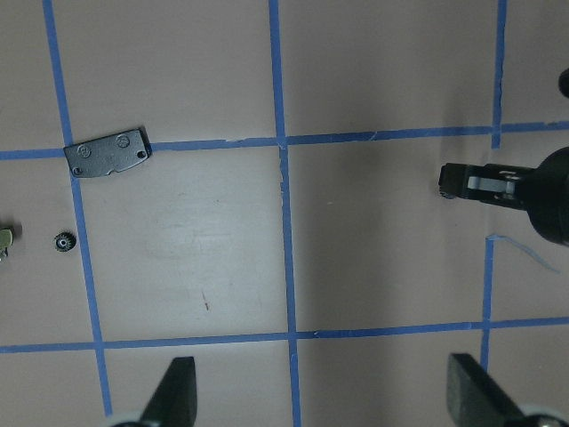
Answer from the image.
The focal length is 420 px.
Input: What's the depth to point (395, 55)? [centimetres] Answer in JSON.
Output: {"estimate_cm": 44.4}
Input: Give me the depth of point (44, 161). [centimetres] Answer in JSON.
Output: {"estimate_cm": 46.5}
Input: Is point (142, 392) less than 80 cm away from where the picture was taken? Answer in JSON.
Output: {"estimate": true}
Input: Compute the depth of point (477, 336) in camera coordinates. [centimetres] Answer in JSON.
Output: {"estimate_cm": 52.9}
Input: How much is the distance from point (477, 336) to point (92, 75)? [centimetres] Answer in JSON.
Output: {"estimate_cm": 55.0}
